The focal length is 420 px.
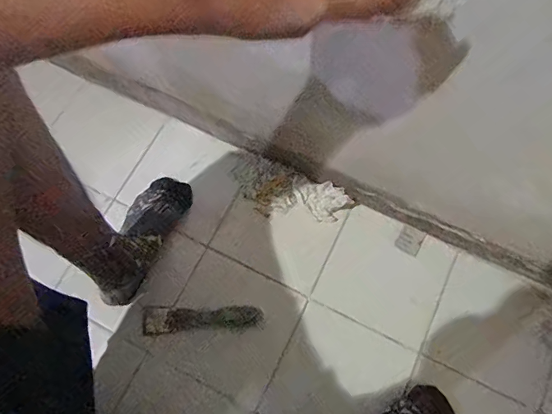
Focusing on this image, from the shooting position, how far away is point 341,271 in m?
0.738

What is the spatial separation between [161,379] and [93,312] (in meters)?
0.185

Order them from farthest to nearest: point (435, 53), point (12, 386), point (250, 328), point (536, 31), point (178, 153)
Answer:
1. point (178, 153)
2. point (250, 328)
3. point (12, 386)
4. point (435, 53)
5. point (536, 31)

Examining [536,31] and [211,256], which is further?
[211,256]

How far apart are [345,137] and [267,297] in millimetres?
314

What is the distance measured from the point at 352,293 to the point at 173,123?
18.56 inches

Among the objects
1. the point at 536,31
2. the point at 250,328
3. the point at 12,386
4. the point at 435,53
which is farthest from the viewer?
the point at 250,328

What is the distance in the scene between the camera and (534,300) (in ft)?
2.331

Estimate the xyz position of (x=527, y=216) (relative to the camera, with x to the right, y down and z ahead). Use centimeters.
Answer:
(32.9, 1.3, 54.4)

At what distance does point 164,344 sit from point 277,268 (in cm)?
23.0

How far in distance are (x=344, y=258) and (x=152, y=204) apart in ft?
1.184

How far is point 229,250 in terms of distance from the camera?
753 mm

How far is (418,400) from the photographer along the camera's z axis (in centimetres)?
64.6

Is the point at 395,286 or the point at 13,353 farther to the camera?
the point at 395,286

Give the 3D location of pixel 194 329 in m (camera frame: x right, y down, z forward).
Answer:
(-0.138, 0.208, 0.709)

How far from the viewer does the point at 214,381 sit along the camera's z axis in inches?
26.89

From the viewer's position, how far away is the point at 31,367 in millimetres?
451

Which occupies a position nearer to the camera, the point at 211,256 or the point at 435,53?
the point at 435,53

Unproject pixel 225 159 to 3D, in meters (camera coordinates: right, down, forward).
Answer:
(-0.097, -0.093, 0.802)

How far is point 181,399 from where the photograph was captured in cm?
66.9

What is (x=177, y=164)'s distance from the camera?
0.815 metres

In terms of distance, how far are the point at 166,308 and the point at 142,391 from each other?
0.438ft

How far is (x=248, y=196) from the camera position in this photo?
78.0 centimetres
